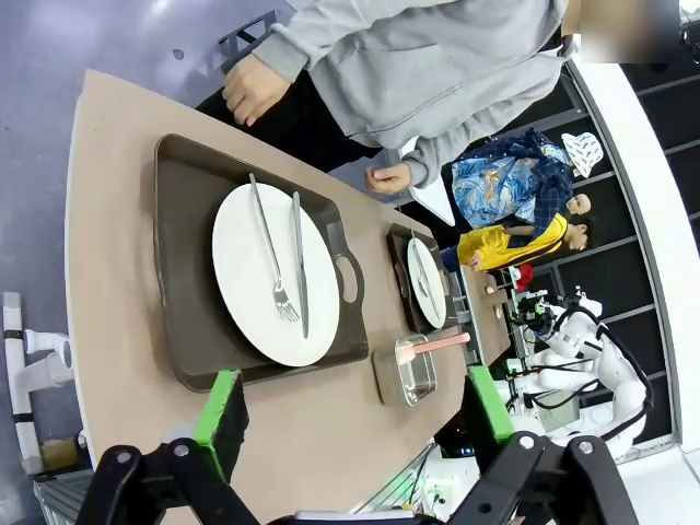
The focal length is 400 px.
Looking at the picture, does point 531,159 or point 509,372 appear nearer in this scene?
point 531,159

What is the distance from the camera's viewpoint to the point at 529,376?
2.069 meters

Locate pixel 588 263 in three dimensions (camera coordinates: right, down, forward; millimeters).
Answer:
(2812, -65, 4074)

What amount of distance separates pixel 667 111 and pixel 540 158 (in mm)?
3805

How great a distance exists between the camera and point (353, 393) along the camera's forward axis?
0.636 m

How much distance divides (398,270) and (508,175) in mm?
1351

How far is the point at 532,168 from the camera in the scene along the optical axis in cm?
187.8

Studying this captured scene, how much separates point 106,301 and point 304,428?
0.309 meters

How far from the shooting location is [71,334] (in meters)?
0.278

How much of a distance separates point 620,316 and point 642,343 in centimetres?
42.9

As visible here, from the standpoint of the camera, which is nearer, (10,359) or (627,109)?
(10,359)

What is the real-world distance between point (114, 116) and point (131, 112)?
0.091 ft

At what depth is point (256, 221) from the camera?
54.6 cm

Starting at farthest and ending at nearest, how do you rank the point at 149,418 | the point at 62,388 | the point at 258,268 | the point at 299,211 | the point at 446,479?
the point at 446,479
the point at 62,388
the point at 299,211
the point at 258,268
the point at 149,418

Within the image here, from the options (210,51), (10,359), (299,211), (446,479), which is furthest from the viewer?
(210,51)

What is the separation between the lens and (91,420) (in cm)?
26.7

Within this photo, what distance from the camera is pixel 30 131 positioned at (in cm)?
91.0

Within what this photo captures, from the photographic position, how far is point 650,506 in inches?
95.82

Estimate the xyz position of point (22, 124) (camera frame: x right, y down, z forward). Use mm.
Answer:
(-1032, -457, 886)

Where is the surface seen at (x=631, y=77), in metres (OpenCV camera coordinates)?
(3.763, -2.549, 3.881)

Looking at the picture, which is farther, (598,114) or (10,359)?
(598,114)

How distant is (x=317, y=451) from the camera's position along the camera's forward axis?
0.512 m

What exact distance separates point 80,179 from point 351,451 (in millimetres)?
524
